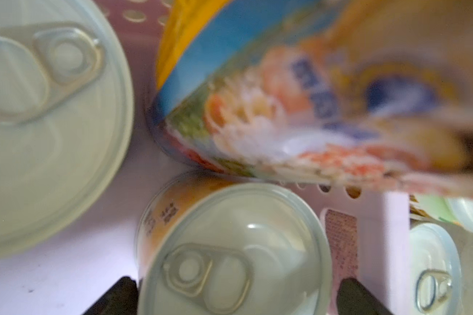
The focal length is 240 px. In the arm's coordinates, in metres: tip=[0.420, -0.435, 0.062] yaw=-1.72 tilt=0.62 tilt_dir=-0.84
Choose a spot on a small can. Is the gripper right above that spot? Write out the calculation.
Small can: at (234, 274)
Where the gripper would land: (234, 291)
Offset right in the picture ≈ -0.003 m
Offset up in the picture ≈ 0.010 m
Picture right, in the arm's axes = (cos(yaw), sin(yaw)) = (cos(-1.72), sin(-1.72)) = (-0.149, -0.989)
Picture up, in the arm's axes = (-sin(yaw), cos(yaw)) = (0.989, -0.149)
Move = offset right × picture right + offset up × picture up = -0.003 × (-0.149, -0.989) + 0.010 × (0.989, -0.149) = (0.010, 0.001) m
Goal = tip + move = (0.420, -0.435) + (0.010, 0.001) = (0.430, -0.434) m
Length of the move = √(0.010² + 0.001²) = 0.010 m
Lined up (within 0.02 m)? 0.010 < 0.02, so yes
